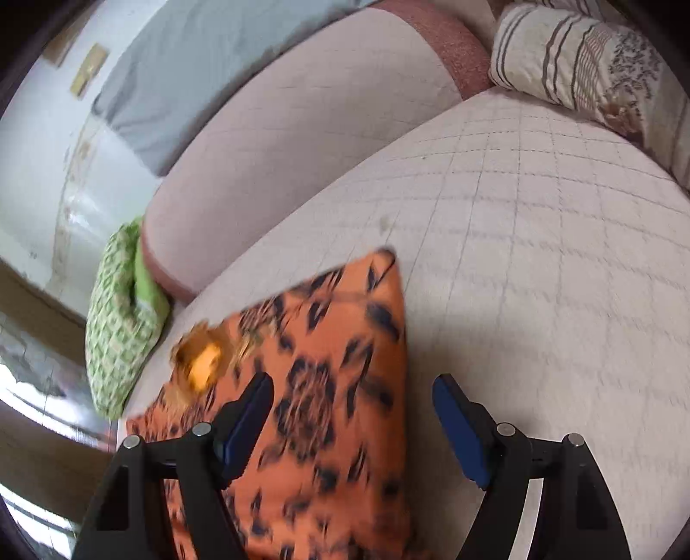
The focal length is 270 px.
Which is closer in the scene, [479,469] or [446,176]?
[479,469]

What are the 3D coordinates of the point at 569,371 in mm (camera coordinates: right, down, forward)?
(119, 37, 103)

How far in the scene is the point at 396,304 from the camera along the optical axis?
17.7 centimetres

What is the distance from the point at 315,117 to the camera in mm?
293

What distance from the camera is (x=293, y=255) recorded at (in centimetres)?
31.8

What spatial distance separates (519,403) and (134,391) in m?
0.801

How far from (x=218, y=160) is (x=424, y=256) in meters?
0.351

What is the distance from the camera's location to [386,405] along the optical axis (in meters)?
0.139

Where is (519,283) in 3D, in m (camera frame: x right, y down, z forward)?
(0.108, -0.012, 0.144)

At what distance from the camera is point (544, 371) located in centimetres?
11.3

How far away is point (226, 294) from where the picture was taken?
39.2 cm

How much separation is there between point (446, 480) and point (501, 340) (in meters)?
0.087

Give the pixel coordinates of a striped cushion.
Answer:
(582, 56)

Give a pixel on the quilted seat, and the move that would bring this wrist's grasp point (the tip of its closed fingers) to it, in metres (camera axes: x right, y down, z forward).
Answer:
(539, 216), offset (0.140, -0.100, 0.022)

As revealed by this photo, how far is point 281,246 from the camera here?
0.350m

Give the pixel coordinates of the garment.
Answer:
[311, 388]

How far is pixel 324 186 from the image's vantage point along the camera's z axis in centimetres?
35.8

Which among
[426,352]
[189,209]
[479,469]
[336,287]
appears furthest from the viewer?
[189,209]

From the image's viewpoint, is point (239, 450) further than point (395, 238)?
No

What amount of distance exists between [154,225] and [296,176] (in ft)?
1.069
